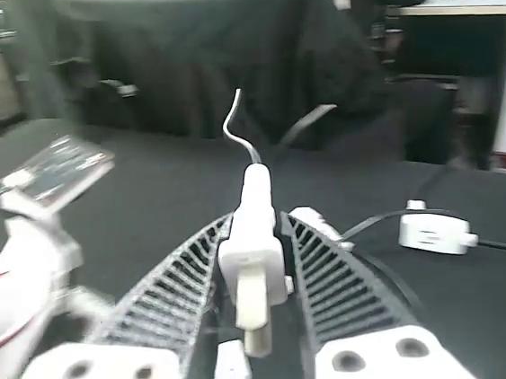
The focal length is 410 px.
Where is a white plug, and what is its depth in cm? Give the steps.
Position in the image: (434, 233)
Edges: (400, 227), (477, 240)
Apparent size = √((477 - 400)² + (240 - 227)²) = 78 px
True size ≈ 6.8 cm
Distance = focal length × true size / apparent size = 410 × 6.8 / 78 = 35.7 cm
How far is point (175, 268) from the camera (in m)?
0.100
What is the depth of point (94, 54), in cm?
62.8
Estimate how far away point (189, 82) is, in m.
0.581
